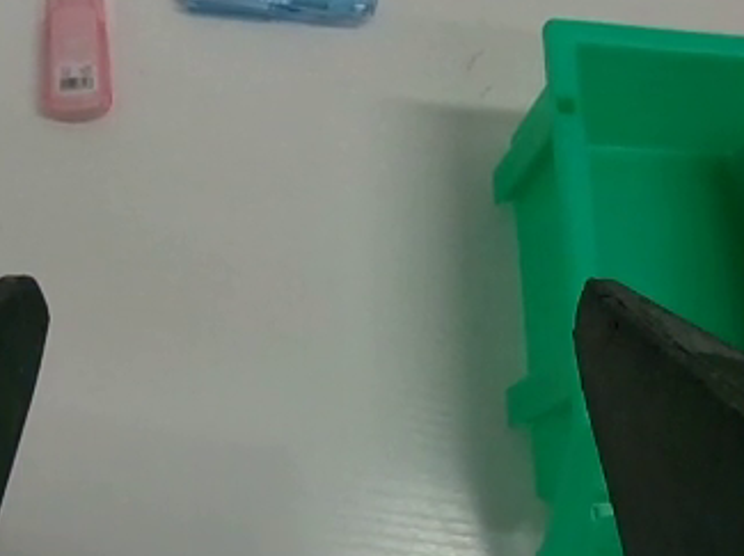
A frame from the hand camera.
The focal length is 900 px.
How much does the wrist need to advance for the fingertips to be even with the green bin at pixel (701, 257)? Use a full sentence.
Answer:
The remaining forward travel before the fingers are even with the green bin at pixel (701, 257) is 0.131 m.
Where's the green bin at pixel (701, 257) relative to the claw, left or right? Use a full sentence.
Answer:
Measured against the claw, the green bin at pixel (701, 257) lies right.
